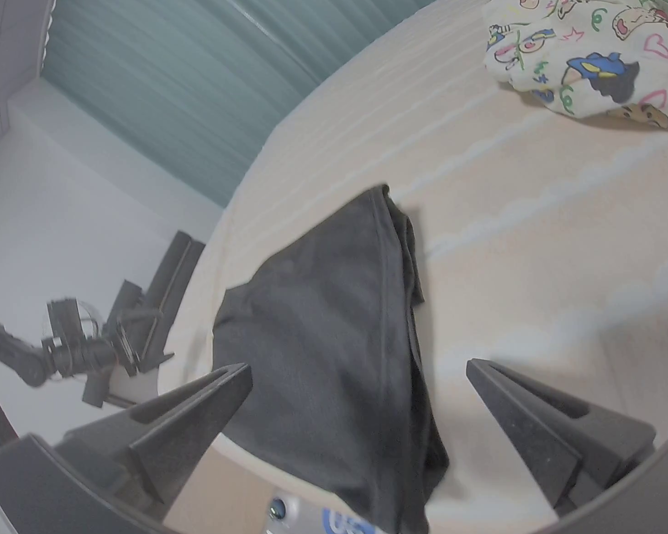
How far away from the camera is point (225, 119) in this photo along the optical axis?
1.565 metres

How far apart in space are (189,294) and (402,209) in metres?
0.740

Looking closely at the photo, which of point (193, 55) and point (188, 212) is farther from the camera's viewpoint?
point (188, 212)

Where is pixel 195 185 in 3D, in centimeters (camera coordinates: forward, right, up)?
(214.3, -141.6, 79.4)

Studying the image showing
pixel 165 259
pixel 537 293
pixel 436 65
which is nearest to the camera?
pixel 537 293

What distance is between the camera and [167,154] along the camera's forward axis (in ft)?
5.915

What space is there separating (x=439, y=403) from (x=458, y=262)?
0.082 metres

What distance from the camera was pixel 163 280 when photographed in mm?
1810

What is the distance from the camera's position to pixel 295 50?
3.643 ft

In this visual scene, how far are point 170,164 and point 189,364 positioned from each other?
7.509ft

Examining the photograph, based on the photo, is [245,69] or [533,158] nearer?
[533,158]

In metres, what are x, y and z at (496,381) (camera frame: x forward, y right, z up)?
(0.069, 0.056, -0.042)

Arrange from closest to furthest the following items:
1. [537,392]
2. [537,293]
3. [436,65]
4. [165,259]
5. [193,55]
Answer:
[537,392] < [537,293] < [436,65] < [193,55] < [165,259]

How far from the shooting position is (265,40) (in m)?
1.061

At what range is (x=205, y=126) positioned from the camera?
1.606m

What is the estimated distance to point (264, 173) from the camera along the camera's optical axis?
70.7 centimetres

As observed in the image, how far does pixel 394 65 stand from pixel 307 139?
0.890ft

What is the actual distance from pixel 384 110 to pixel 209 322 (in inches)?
18.94

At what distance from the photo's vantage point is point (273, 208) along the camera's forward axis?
1.482 feet

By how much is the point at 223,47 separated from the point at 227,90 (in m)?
0.316

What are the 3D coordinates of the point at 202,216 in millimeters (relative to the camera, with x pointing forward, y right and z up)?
(2186, -1324, 489)

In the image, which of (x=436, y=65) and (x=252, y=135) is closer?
(x=436, y=65)

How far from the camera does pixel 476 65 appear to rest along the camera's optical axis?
0.675 feet
